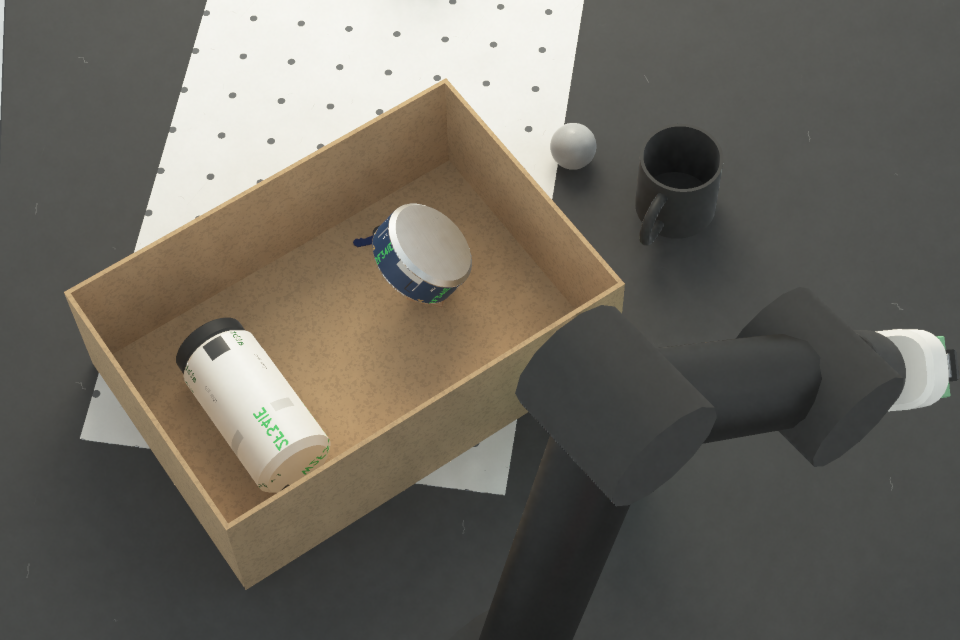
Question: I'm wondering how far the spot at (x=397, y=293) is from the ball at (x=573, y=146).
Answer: Estimated: 21 centimetres.

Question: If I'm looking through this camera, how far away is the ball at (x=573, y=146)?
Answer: I'd estimate 169 centimetres.

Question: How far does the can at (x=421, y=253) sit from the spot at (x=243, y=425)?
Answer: I get 21 centimetres.

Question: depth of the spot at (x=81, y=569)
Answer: Somewhere near 153 centimetres.

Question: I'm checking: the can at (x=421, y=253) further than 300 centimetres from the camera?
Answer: nope

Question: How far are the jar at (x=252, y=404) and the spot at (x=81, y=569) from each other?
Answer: It comes to 20 centimetres.

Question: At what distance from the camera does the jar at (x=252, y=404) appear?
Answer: Roughly 152 centimetres from the viewpoint.

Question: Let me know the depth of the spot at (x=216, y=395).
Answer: It's roughly 154 centimetres from the lens.

